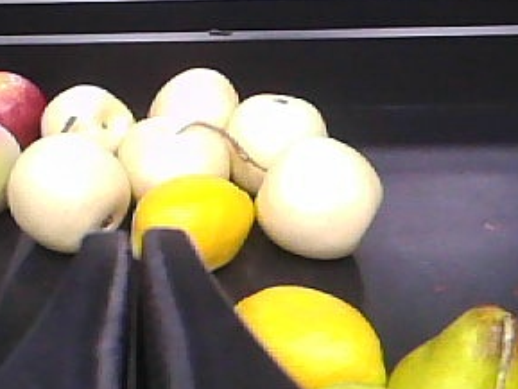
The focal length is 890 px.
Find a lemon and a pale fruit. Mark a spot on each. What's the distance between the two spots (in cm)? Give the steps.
Lemon: at (210, 208), depth ≈ 57.4 cm
Pale fruit: at (321, 192), depth ≈ 57.1 cm
Difference in the image plane ≈ 7.2 cm
Depth difference = 57.4 - 57.1 = 0.3 cm
Distance = √(difference in the image plane² + depth difference²) = √(7.2² + 0.3²) = 7.2 cm
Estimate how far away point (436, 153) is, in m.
0.73
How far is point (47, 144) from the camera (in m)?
0.62
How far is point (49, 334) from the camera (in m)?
0.09
